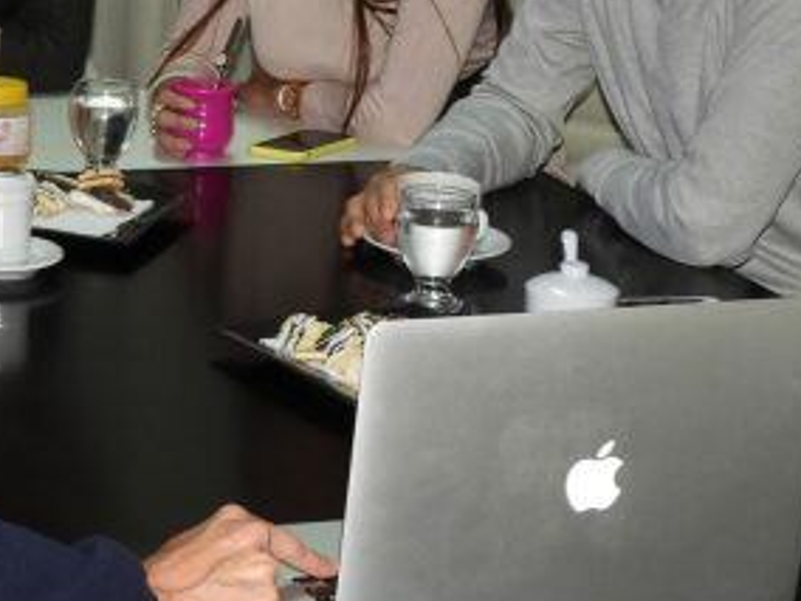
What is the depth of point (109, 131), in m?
2.393
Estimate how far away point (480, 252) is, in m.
2.098
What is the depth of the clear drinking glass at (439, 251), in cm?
193.9
